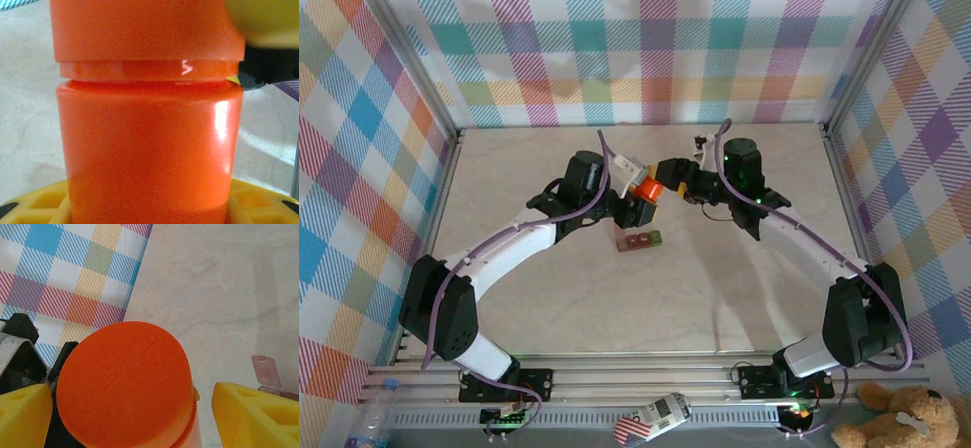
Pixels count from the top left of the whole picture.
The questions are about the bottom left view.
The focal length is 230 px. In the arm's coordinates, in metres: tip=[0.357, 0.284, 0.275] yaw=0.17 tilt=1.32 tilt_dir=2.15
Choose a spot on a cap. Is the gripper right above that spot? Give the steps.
Cap: at (123, 384)
Going straight down, the gripper lands at: (130, 395)
Gap right in the picture: about 0.015 m (as if seen from straight overhead; perspective puts the point's pixel left of the landing spot)
Gap up in the picture: about -0.002 m
Picture right, in the arm's axes = (cos(yaw), sin(yaw)) = (cos(0.17), sin(0.17)) = (0.986, 0.169)
Picture up, in the arm's axes = (-sin(yaw), cos(yaw)) = (-0.169, 0.986)
Move = gap right * picture right + gap up * picture up = 0.015 * (0.986, 0.169) + (-0.002) * (-0.169, 0.986) = (0.015, 0.001) m
New position = tip + move = (0.357, 0.284) + (0.015, 0.001) = (0.372, 0.285) m
Length of the move = sqrt(0.015^2 + 0.001^2) = 0.015 m
Lined up (within 0.02 m)? 0.015 < 0.02, so yes
